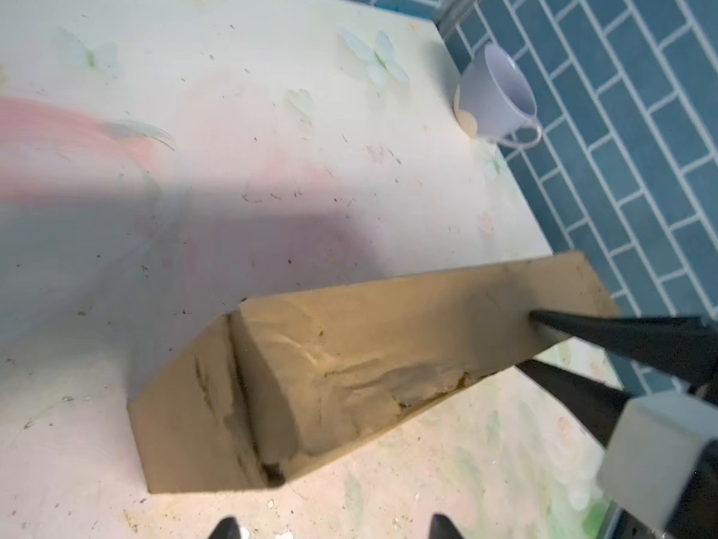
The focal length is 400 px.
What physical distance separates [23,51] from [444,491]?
0.465 metres

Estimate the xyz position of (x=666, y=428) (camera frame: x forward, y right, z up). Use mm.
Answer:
(112, 82, -40)

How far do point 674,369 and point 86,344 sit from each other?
30.5 centimetres

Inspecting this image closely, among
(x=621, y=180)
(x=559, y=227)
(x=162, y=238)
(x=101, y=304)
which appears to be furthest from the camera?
(x=559, y=227)

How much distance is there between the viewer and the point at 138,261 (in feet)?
0.888

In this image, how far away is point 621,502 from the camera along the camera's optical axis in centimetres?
11.9

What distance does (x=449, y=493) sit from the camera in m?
0.361

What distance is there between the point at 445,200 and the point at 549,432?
0.297 metres

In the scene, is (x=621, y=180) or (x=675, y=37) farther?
(x=621, y=180)

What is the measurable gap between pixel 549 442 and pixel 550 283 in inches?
12.47

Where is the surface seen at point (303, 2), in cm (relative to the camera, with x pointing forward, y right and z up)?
(51.5, -7.2, 30.4)

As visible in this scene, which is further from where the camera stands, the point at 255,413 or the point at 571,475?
the point at 571,475

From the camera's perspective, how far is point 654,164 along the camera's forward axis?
64.2 centimetres

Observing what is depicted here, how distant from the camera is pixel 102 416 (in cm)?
22.2

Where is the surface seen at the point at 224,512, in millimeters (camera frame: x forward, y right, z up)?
(242, -87, -145)

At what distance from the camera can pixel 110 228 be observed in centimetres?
26.7

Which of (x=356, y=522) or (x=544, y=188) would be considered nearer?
(x=356, y=522)

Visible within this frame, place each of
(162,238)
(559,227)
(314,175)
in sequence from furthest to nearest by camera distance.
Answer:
(559,227)
(314,175)
(162,238)

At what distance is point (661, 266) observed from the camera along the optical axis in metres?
0.661

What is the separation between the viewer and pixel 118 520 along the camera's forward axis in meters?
0.208

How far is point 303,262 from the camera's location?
35.9cm

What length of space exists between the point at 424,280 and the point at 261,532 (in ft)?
0.640

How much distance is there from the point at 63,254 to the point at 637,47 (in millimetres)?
753
